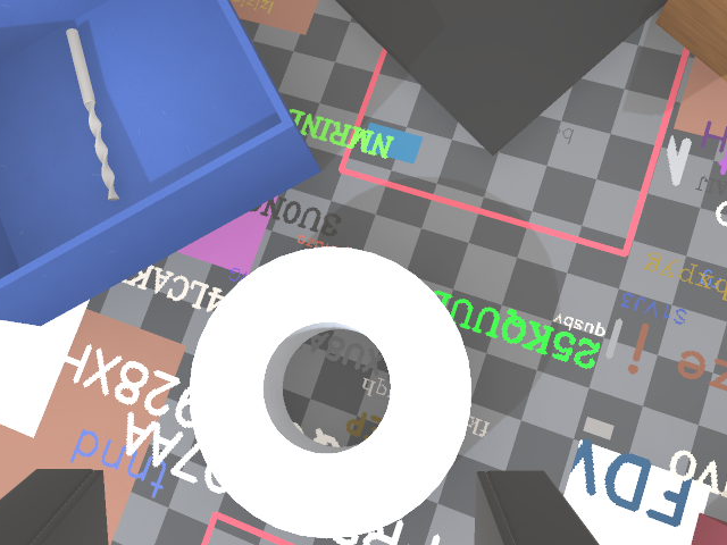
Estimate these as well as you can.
depth reading for the tray located at [34, 140] (centimetres): 20.2
the surface at [585, 463] camera distance (centimetres): 16.6
extra camera distance the surface at [92, 140] compared to the surface at [720, 500] (centimetres): 3.8
the surface at [442, 476] z-depth (centimetres): 15.2
true distance the tray located at [34, 140] to the surface at [92, 140] (centimetres): 2.0
sensor-to-surface at [284, 283] distance (centimetres): 16.6
lens-to-surface at [198, 283] distance (centimetres): 18.9
the surface at [518, 25] depth from viewpoint (centimetres): 18.6
